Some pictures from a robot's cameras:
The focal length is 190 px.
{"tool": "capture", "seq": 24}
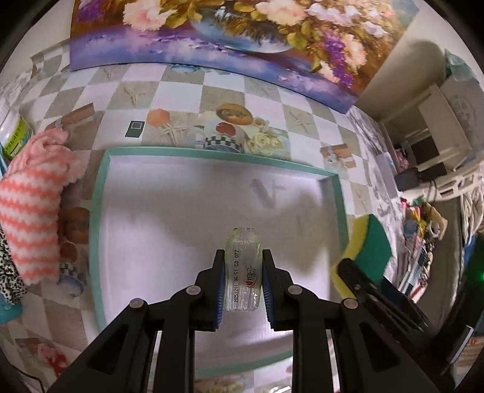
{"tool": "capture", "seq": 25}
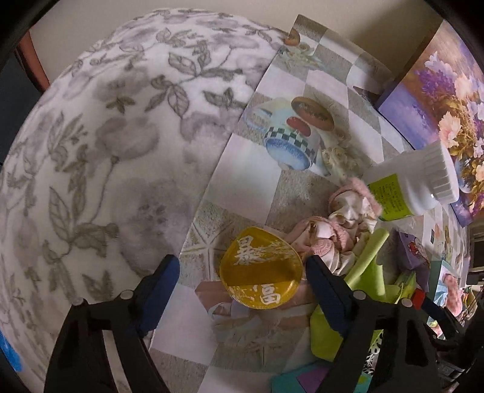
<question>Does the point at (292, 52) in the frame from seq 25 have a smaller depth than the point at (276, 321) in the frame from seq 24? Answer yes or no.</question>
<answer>No.</answer>
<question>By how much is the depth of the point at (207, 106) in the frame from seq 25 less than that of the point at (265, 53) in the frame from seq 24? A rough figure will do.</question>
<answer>8 centimeters.</answer>
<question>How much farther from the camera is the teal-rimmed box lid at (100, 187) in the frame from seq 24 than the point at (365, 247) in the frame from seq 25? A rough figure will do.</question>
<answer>3 centimeters.</answer>
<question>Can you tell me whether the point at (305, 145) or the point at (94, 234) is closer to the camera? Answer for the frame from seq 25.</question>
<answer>The point at (94, 234).</answer>
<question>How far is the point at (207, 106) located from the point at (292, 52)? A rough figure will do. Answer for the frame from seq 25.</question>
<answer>18 centimeters.</answer>
